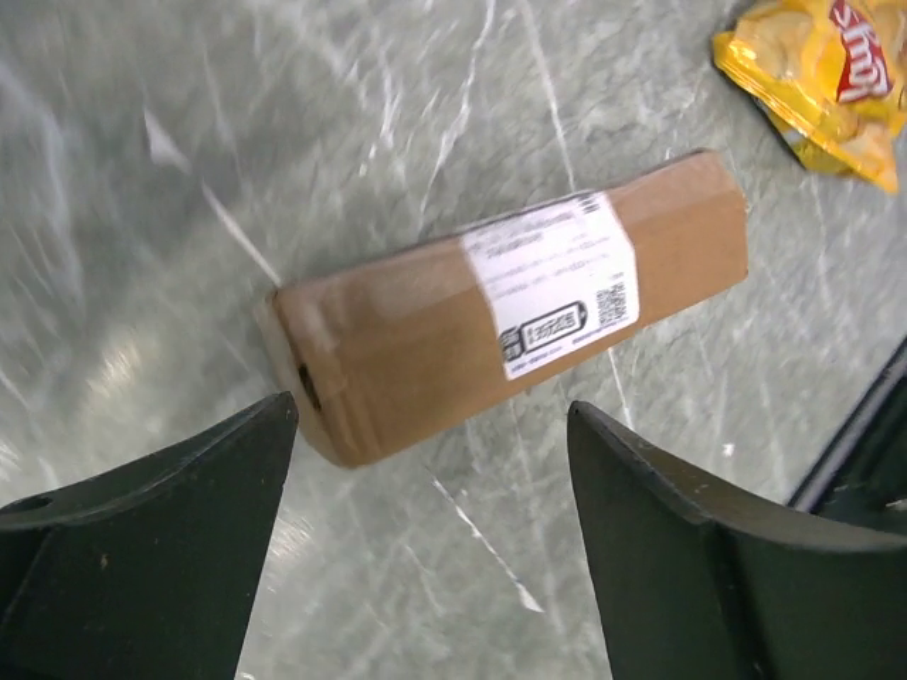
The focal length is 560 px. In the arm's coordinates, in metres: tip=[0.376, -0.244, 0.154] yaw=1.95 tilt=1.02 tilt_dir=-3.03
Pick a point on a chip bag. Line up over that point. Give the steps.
Chip bag: pixel (819, 63)
Spot straight below the gripper: (376, 403)
Offset right in the picture ≈ 0.317 m
Offset up in the picture ≈ 0.231 m
Picture right, in the arm's axes = (cos(yaw), sin(yaw)) = (cos(1.95), sin(1.95)) = (-0.370, 0.929)
Picture up, in the arm's axes = (-sin(yaw), cos(yaw)) = (-0.929, -0.370)
Move = offset right × picture right + offset up × picture up = 0.317 × (-0.370, 0.929) + 0.231 × (-0.929, -0.370) = (-0.332, 0.209) m
Goal = tip + move = (0.376, -0.244) + (-0.332, 0.209) = (0.044, -0.035) m
Length of the move = √((-0.332)² + 0.209²) = 0.392 m
Already lined up (within 0.02 m)? 0.392 ≥ 0.02, so no
